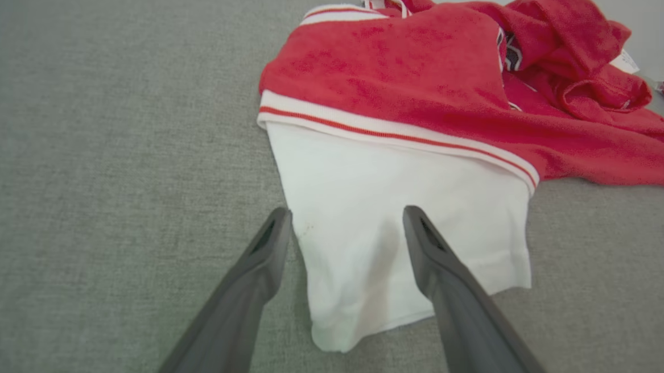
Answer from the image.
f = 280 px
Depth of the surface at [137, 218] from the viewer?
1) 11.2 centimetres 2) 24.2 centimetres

1

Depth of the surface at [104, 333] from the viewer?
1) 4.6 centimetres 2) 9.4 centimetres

2

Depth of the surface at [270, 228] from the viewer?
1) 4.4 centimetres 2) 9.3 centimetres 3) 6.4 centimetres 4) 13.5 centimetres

2

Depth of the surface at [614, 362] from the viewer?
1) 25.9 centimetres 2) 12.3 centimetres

2

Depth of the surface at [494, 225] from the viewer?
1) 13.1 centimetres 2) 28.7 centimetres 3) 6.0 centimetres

1

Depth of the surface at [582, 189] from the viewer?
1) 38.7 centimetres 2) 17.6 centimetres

2

